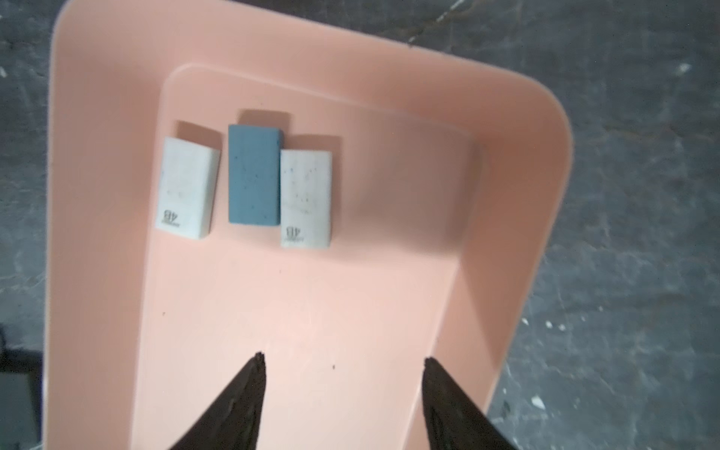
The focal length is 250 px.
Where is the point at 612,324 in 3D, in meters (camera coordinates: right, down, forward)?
(0.151, 0.053, 0.144)

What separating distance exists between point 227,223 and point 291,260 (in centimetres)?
3.8

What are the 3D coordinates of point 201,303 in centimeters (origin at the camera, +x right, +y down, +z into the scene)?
(-8.2, 4.0, 14.1)

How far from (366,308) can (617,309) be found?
5.61 inches

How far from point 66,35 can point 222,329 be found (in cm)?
13.3

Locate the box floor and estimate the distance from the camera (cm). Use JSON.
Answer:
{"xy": [311, 303], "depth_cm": 14.0}

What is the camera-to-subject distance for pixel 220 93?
127mm

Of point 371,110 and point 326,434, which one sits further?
point 326,434

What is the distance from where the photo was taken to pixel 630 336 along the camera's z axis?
0.474 ft

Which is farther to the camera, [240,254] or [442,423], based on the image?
[240,254]

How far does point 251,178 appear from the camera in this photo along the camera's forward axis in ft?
0.405

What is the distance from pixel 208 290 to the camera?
140mm

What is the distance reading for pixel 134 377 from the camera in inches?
5.83

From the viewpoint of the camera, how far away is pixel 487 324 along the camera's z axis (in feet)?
0.362

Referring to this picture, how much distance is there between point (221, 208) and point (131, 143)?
0.150 feet

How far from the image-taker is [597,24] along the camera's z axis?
12.4cm

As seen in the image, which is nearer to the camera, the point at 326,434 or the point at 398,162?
the point at 398,162

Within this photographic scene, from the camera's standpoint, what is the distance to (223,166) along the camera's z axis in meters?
0.132
